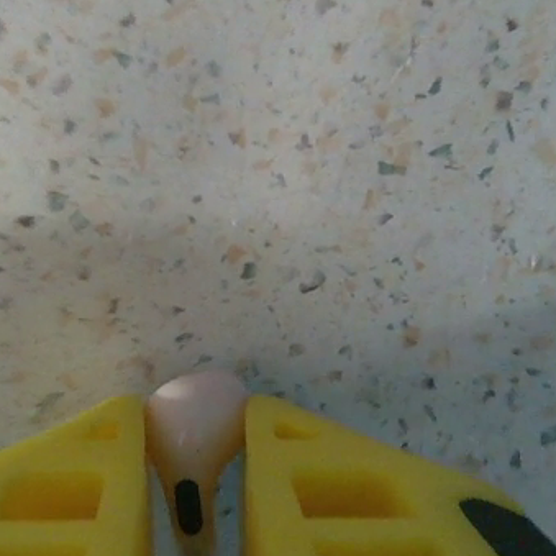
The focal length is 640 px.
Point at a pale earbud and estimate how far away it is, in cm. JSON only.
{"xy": [194, 414], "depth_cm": 8.6}
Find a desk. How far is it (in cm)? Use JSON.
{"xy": [184, 40], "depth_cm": 9.6}
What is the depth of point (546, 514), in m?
0.113
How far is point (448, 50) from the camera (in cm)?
9.9
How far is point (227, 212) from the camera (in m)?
0.100
